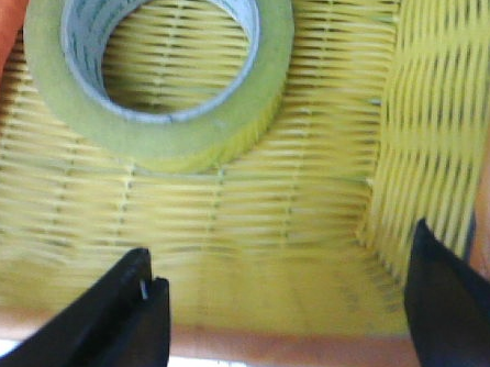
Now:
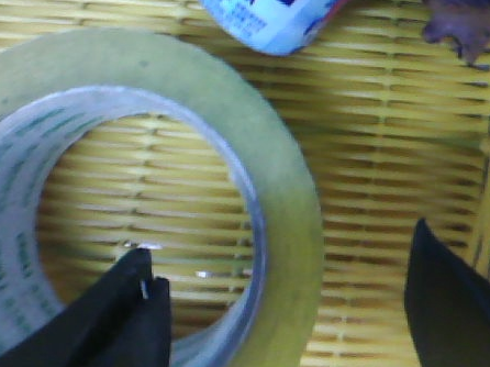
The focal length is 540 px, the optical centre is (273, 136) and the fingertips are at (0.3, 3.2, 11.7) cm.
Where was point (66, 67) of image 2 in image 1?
out of view
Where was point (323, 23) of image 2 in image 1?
out of view
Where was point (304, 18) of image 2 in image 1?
out of view
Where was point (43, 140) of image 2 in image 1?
out of view
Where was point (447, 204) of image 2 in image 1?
[373, 55]
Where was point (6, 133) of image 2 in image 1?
out of view
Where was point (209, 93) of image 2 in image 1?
out of view
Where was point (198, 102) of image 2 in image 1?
out of view
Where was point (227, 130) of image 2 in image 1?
out of view
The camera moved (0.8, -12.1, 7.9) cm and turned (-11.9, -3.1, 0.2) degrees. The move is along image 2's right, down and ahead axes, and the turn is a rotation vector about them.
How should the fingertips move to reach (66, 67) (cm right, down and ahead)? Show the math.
Same point in image 1: out of view, so can't triangulate
Depth by eye ≈ 13.8 cm
Right of the camera = (x - centre x) * depth / focal length = (66 - 273) * 13.8 / 540 = -5.3 cm
Down from the camera = (y - centre y) * depth / focal length = (67 - 136) * 13.8 / 540 = -1.8 cm
Offset = (right, down, depth) - fingertips = (-5.3, -1.8, 13.8) - (0.3, 3.2, 11.7) = (-5.6, -5.0, 2.1) cm
If I closed now, would that point be between the fingertips? no
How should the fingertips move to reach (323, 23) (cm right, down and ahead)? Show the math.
Same point in image 1: out of view, so can't triangulate
Depth by eye ≈ 15.6 cm
Right of the camera = (x - centre x) * depth / focal length = (323 - 273) * 15.6 / 540 = 1.4 cm
Down from the camera = (y - centre y) * depth / focal length = (23 - 136) * 15.6 / 540 = -3.3 cm
Offset = (right, down, depth) - fingertips = (1.4, -3.3, 15.6) - (0.3, 3.2, 11.7) = (1.1, -6.5, 3.9) cm
If I closed now, would that point be between the fingertips? no
